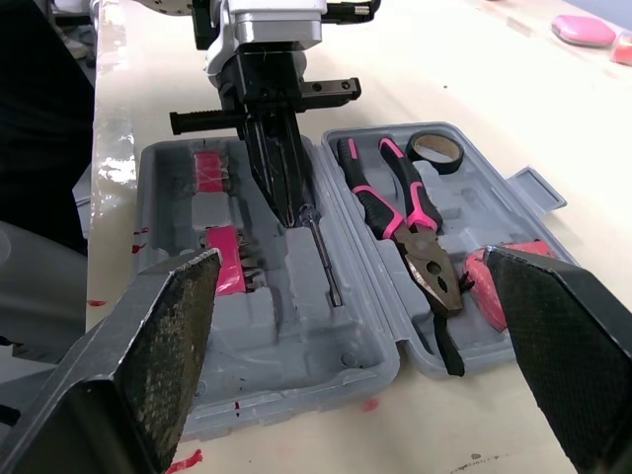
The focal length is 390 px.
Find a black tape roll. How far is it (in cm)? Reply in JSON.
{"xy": [431, 147], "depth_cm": 31.2}
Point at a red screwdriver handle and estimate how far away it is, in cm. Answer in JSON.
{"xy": [382, 217], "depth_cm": 24.6}
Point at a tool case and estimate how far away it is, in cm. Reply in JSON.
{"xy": [288, 355], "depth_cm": 18.3}
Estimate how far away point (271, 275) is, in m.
0.219
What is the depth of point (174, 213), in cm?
24.3
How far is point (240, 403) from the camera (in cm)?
16.6
